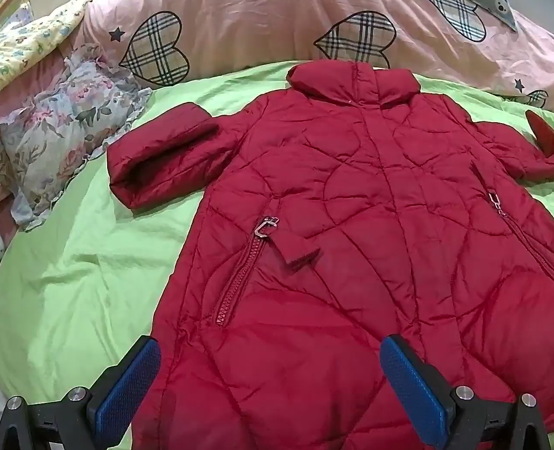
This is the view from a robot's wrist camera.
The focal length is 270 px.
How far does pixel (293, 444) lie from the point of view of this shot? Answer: 12.6 centimeters.
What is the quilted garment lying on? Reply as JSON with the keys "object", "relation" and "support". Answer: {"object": "quilted garment", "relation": "on", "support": "light green sheet"}
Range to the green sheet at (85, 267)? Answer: 30.7 centimeters.
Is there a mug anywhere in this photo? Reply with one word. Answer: No
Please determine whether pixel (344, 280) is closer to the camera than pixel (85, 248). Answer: Yes.
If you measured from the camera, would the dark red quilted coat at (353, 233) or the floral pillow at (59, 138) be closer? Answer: The dark red quilted coat.
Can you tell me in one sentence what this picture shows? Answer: A dark red quilted coat is spread out on a light green sheet, with patterned fabrics behind it and blue-and-black gripper parts at the bottom edge.
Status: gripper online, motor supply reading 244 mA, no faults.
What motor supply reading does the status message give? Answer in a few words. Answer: 244 mA
